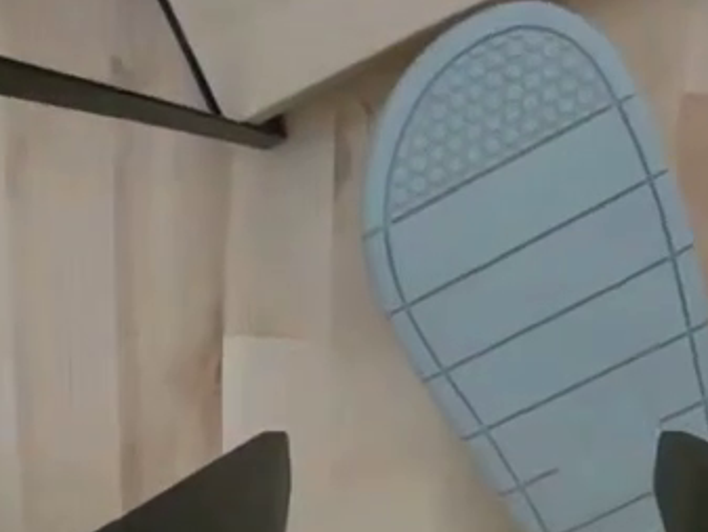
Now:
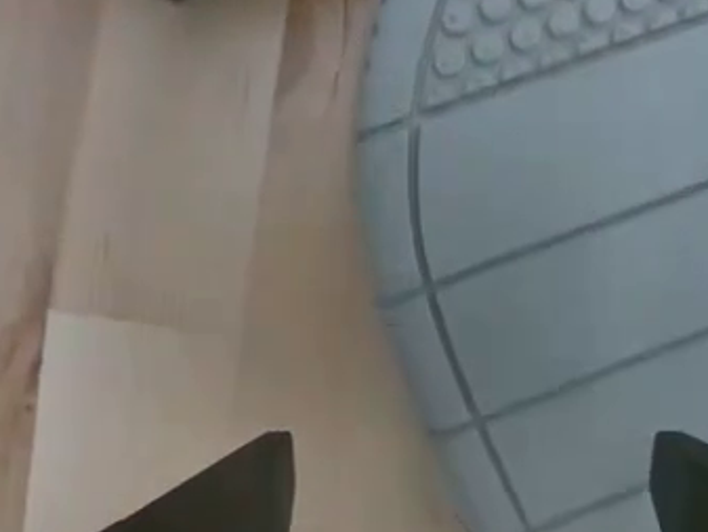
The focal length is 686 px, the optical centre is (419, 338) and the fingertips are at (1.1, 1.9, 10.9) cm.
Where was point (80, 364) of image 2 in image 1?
[244, 365]
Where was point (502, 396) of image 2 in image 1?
[453, 356]
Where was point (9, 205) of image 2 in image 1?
[194, 277]
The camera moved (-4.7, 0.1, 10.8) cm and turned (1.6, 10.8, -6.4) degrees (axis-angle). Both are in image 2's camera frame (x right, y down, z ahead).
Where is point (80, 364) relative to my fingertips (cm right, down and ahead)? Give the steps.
Same point in image 1: (244, 365)
Lens distortion: small, but the shift is too small to rely on once the turn is undone
Estimated depth: about 18.5 cm
Right of the camera = (x - centre x) * depth / focal length = (80 - 419) * 18.5 / 686 = -9.1 cm
Down from the camera = (y - centre y) * depth / focal length = (364 - 338) * 18.5 / 686 = 0.7 cm
Offset = (right, down, depth) - fingertips = (-9.1, 0.7, 18.5) - (1.1, 1.9, 10.9) = (-10.2, -1.2, 7.6) cm
Would closing now pinch that exact spot? no
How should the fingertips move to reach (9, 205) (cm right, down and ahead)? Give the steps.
Same point in image 1: (194, 277)
Lens distortion: small
Without the rotation = (194, 277) rotated by (-1.6, -10.8, 6.4) degrees = (49, 258)
Shift in y = 258 - 205 = 53 px
Pixels from centre = 258 - 338 = -80 px
Depth = (focal length * move down - pixels from centre * move ahead) / shift = (686 * 0.1 - (-80) * 10.8) / 53 = (68.6 - (-864)) / 53 = 932.6 / 53 = 17.6 cm
Right of the camera = (x - centre x) * depth / focal length = (9 - 419) * 17.6 / 686 = -10.5 cm
Down from the camera = (y - centre y) * depth / focal length = (205 - 338) * 17.6 / 686 = -3.4 cm
Offset = (right, down, depth) - fingertips = (-10.5, -3.4, 17.6) - (1.1, 1.9, 10.9) = (-11.6, -5.3, 6.7) cm
Would closing now pinch that exact spot? no
